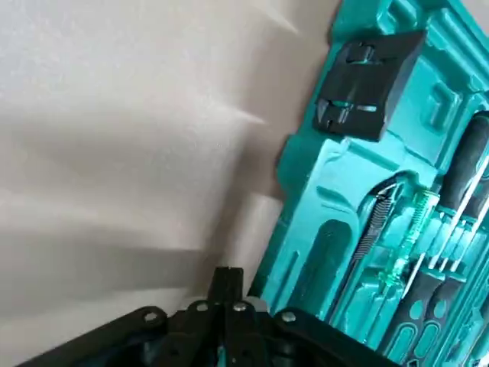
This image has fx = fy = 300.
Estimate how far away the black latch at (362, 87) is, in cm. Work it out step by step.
True span ≈ 4.5 cm
Edge pixels: (341, 134), (386, 35)
Span in pixels = √((386 - 341)² + (134 - 35)²) = 109 px
Distance from the camera = focal length × true span / span in pixels = 300 × 4.5 / 109 = 12.4 cm
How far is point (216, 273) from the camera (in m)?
0.143
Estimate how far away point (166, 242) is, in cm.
15.3
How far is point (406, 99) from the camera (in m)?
0.186
